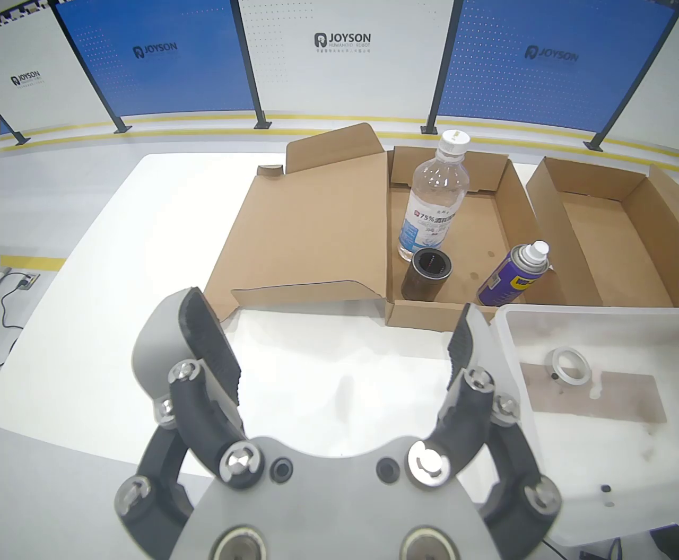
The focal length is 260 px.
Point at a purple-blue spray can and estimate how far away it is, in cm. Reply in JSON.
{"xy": [510, 277], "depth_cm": 29.8}
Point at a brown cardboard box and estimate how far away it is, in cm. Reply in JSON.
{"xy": [313, 224], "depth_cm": 40.2}
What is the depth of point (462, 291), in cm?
37.2
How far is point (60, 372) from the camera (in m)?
0.327
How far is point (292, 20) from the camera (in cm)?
164.8
